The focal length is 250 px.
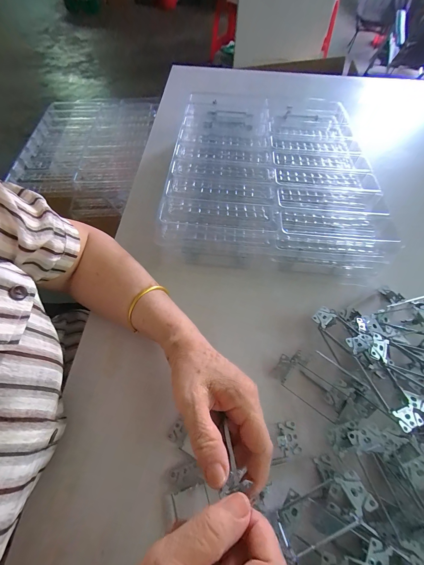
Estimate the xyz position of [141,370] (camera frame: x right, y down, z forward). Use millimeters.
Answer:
(-93, 115, 324)

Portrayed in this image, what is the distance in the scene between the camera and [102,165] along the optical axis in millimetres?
673

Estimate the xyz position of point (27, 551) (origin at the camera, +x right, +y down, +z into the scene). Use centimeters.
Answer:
(-17.5, 25.5, 23.4)

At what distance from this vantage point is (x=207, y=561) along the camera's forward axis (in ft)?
0.50

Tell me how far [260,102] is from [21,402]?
0.66m

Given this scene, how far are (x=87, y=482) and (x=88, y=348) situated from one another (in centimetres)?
14.8

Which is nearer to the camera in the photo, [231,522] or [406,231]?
[231,522]

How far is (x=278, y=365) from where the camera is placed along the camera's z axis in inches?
12.60

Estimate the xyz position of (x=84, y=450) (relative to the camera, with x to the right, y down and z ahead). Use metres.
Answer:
(-0.145, 0.191, 0.280)

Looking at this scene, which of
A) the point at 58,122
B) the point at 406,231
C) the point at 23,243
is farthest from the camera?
the point at 58,122

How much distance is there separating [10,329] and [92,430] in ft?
0.57

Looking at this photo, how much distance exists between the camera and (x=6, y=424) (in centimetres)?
18.4

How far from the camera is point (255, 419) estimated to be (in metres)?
0.21

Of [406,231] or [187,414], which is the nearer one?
[187,414]

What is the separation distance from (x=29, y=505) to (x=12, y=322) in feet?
0.68

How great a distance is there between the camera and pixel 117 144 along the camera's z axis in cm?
73.0

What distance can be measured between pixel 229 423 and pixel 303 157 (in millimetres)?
465

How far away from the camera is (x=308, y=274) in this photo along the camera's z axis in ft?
1.31

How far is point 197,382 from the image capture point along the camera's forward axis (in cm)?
22.0

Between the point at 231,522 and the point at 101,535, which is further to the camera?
the point at 101,535

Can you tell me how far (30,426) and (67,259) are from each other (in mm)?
178

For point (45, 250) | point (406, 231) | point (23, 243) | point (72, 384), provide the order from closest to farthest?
point (23, 243) → point (45, 250) → point (72, 384) → point (406, 231)

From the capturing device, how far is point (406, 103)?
2.654 feet
